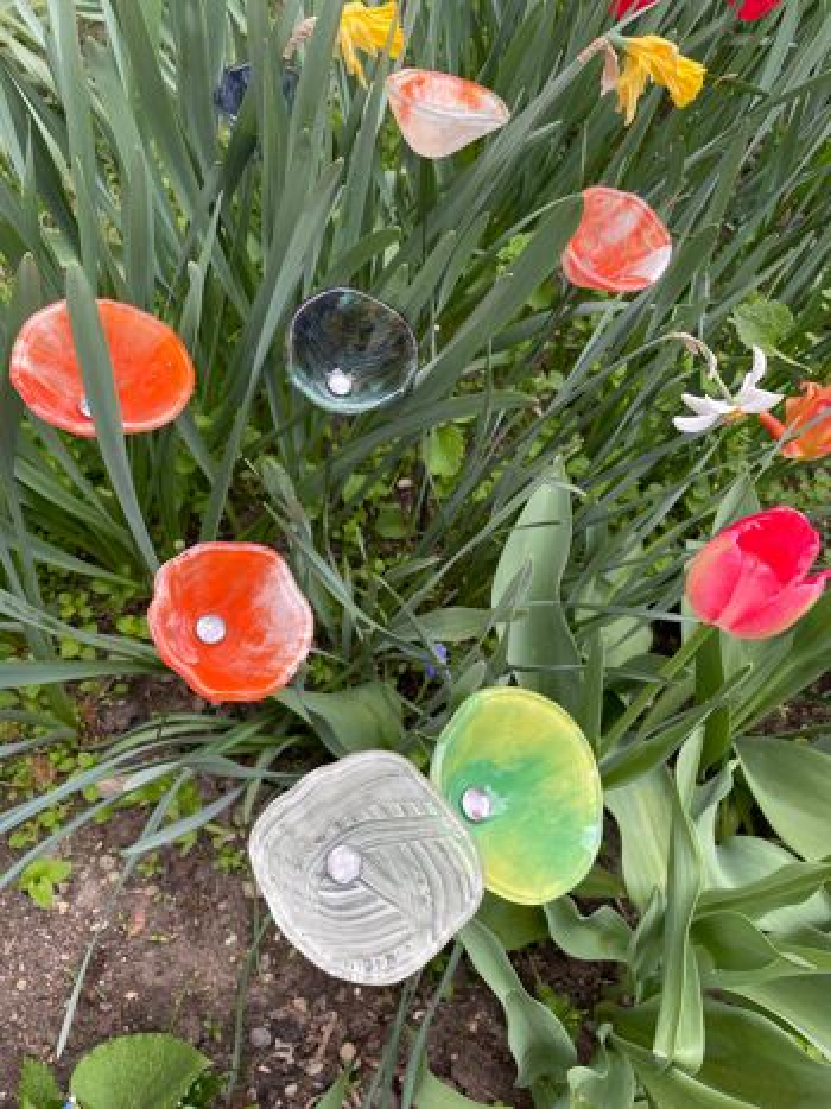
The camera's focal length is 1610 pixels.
Check the length of the yellow daffodil at (644, 70). Report lengths in millimeters. Answer in a sentence.
It's about 68mm long.

What's the distance from my viewpoint to the dark blue glass flower at (350, 352) in millimeters? Answer in a sentence.
The dark blue glass flower at (350, 352) sits about 838mm away.

Is the width of the yellow daffodil at (644, 70) above 30mm? (Y/N)
Y.

